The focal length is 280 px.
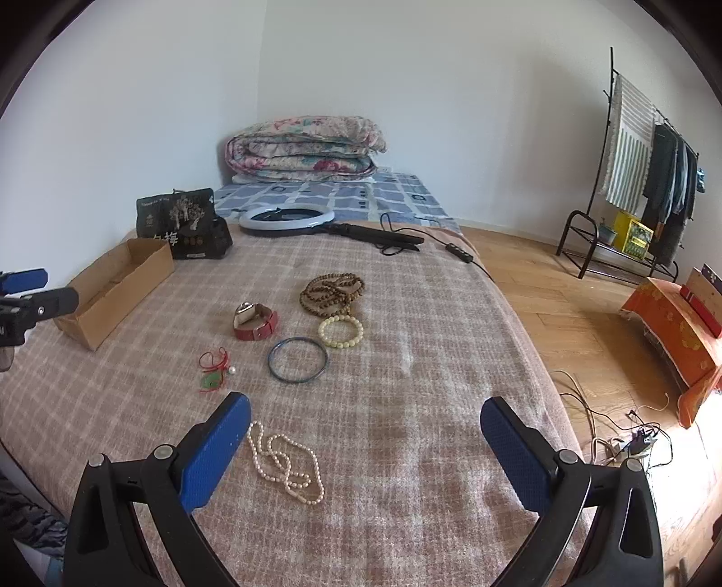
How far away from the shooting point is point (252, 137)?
39.97 inches

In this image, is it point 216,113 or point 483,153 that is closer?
point 216,113

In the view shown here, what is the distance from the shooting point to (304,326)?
37.0 centimetres

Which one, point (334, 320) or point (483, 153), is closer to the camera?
point (334, 320)

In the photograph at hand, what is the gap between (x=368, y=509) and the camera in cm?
19.5

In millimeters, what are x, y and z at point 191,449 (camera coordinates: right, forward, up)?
(-52, 66, -41)

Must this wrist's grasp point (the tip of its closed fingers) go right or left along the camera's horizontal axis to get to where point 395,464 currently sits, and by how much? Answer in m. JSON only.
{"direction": "right", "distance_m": 0.029}

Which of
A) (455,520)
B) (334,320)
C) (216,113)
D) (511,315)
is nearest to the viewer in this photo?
(455,520)

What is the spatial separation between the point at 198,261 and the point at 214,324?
0.23 meters

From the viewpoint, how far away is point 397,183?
130.7 centimetres

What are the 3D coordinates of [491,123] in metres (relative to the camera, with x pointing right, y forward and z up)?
(0.817, 1.317, 1.211)

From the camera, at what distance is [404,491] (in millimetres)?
209

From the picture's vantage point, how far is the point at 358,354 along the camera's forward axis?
338 millimetres

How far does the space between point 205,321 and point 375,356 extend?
0.825 feet

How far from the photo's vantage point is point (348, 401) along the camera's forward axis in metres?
0.28

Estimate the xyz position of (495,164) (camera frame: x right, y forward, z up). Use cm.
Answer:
(87.6, 149.1, 98.8)

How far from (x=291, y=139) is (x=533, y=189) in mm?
1616

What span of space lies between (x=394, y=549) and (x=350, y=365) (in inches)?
8.26

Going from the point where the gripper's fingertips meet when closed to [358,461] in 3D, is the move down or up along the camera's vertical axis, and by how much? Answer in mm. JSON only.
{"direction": "down", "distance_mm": 99}

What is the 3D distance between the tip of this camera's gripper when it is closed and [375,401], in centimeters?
16.6

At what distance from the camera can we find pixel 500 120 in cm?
129.5

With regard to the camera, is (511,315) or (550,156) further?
(550,156)

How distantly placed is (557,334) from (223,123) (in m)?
1.80

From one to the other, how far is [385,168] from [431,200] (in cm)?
68.4

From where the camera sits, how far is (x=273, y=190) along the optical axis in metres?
1.03

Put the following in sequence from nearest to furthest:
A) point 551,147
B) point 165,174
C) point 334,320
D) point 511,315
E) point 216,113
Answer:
point 334,320, point 511,315, point 165,174, point 216,113, point 551,147

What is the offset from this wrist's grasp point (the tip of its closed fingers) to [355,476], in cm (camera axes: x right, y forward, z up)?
(-0.8, 8.8, -10.8)
